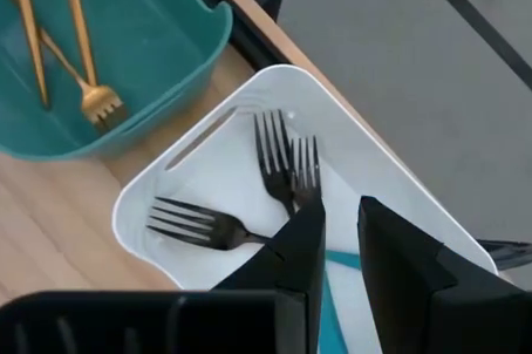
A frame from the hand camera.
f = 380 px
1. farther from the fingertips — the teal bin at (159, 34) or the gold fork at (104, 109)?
The teal bin.
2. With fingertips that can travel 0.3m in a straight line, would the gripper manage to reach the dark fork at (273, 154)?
Yes.
